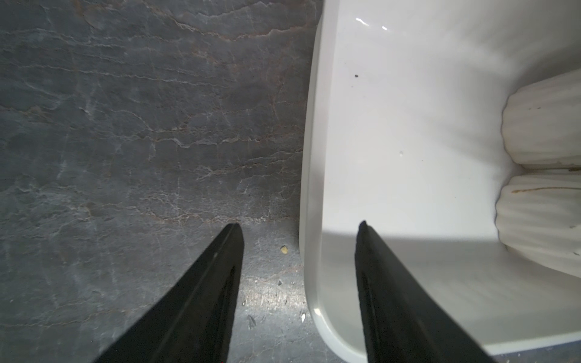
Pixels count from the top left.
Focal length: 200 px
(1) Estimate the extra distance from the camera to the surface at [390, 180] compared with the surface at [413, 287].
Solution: 4.8 inches
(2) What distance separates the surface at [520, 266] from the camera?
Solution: 7.6 inches
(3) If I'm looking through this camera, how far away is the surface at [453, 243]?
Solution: 7.5 inches
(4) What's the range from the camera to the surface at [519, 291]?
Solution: 6.7 inches
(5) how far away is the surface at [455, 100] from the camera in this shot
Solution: 7.9 inches
